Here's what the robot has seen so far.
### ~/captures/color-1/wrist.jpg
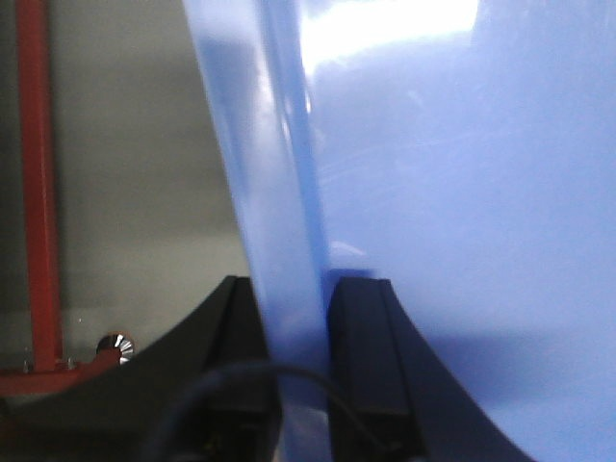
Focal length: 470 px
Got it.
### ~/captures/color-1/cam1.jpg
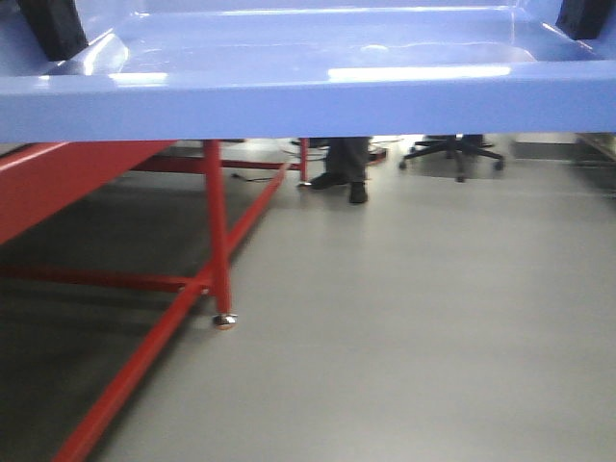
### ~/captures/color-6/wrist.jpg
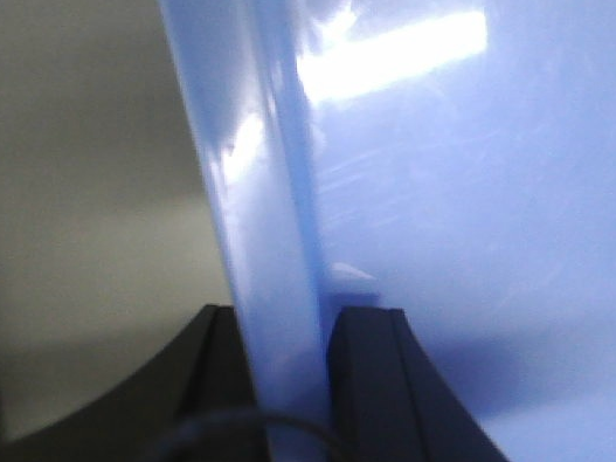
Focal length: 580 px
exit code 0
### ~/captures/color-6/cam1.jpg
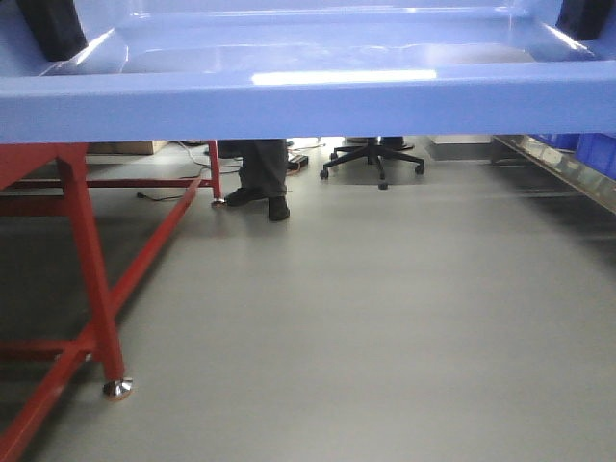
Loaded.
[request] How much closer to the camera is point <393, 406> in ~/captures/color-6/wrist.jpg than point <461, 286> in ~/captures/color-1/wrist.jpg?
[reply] 64mm
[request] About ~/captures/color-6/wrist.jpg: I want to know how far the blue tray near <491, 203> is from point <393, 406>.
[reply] About 59mm
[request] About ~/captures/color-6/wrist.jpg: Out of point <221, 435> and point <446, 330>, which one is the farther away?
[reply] Point <446, 330>
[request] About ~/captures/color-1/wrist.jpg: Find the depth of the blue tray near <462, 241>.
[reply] About 141mm
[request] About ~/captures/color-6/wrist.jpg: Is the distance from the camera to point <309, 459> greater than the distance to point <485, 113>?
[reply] No
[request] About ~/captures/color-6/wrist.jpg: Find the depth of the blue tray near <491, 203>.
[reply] About 123mm
